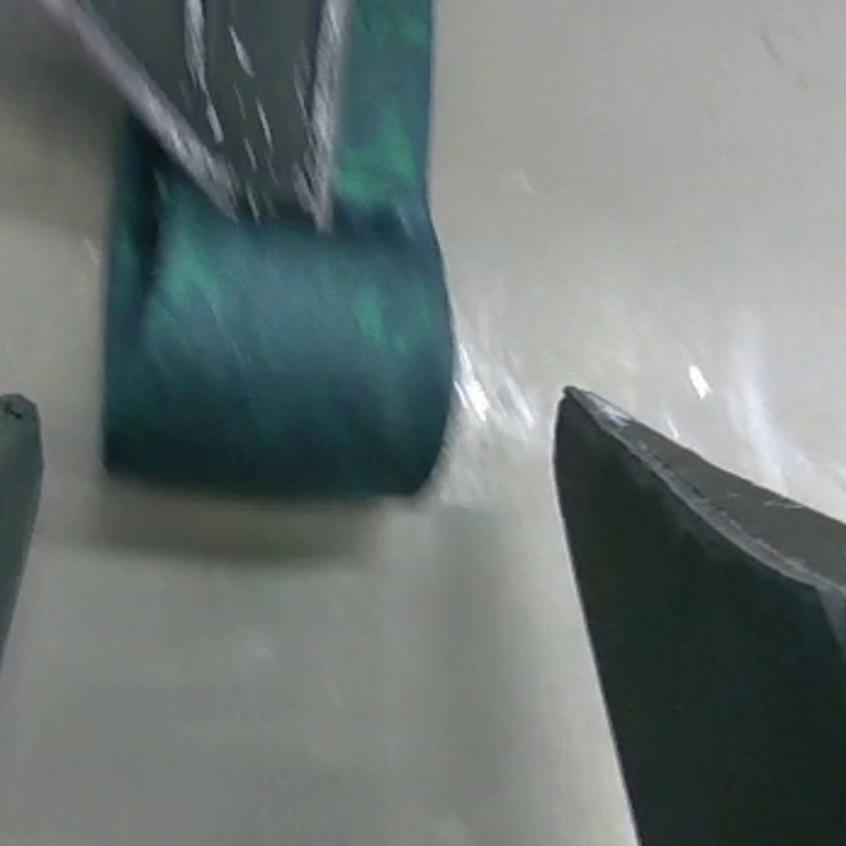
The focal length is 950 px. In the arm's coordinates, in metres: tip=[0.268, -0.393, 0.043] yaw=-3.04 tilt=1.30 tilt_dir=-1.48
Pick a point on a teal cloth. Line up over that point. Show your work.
Teal cloth: pixel (278, 353)
Where the gripper would land: (293, 417)
Offset right in the picture ≈ -0.002 m
Offset up in the picture ≈ 0.007 m
Picture right, in the arm's axes = (cos(yaw), sin(yaw)) = (cos(-3.04), sin(-3.04)) = (-0.995, -0.101)
Picture up, in the arm's axes = (-sin(yaw), cos(yaw)) = (0.101, -0.995)
Move = offset right · picture right + offset up · picture up = -0.002 · (-0.995, -0.101) + 0.007 · (0.101, -0.995) = (0.003, -0.007) m
Target = tip + move = (0.268, -0.393) + (0.003, -0.007) = (0.271, -0.400) m
Length of the move = √(0.003² + (-0.007)²) = 0.008 m
Lined up before the move (within 0.02 m)? 0.008 < 0.02, so yes
